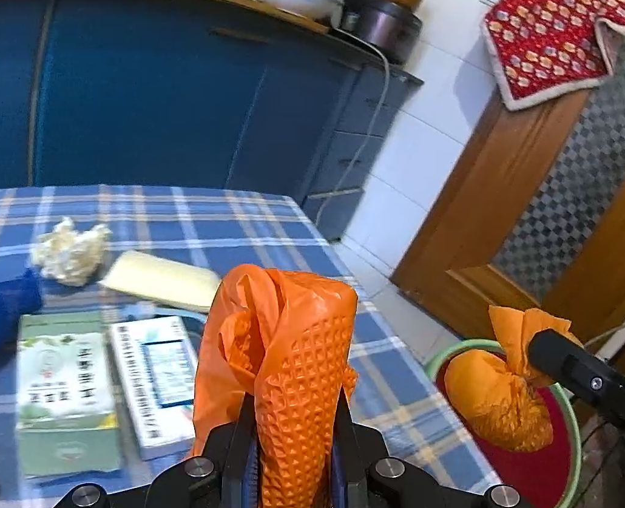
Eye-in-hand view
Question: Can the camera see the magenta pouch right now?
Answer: no

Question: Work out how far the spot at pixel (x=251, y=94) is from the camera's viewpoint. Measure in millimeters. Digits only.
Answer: 759

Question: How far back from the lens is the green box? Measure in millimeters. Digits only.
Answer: 153

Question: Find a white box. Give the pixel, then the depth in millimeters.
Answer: (x=156, y=375), 197 millimetres

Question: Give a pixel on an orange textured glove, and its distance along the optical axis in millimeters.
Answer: (x=289, y=369), 82 millimetres

